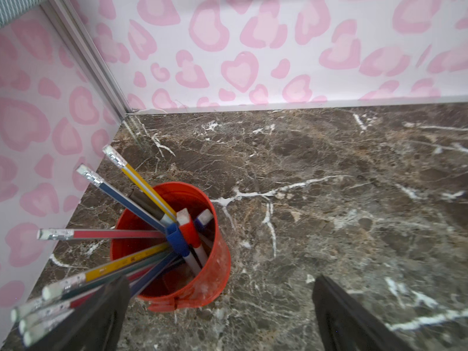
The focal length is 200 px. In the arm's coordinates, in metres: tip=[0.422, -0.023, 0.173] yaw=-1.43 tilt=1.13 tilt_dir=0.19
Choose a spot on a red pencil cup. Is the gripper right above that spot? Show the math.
Red pencil cup: pixel (206, 273)
Going straight down, the gripper lands at: (234, 314)
Gap right in the picture ≈ -0.016 m
Gap up in the picture ≈ 0.017 m
Picture right, in the arm's axes = (cos(yaw), sin(yaw)) = (cos(-1.43), sin(-1.43)) = (0.140, -0.990)
Picture up, in the arm's axes = (-sin(yaw), cos(yaw)) = (0.990, 0.140)
Move = gap right * picture right + gap up * picture up = -0.016 * (0.140, -0.990) + 0.017 * (0.990, 0.140) = (0.015, 0.018) m
Target = tip + move = (0.422, -0.023) + (0.015, 0.018) = (0.437, -0.005) m
Length of the move = sqrt(0.015^2 + 0.018^2) = 0.023 m
Lined up (within 0.02 m)? 0.023 >= 0.02, so no
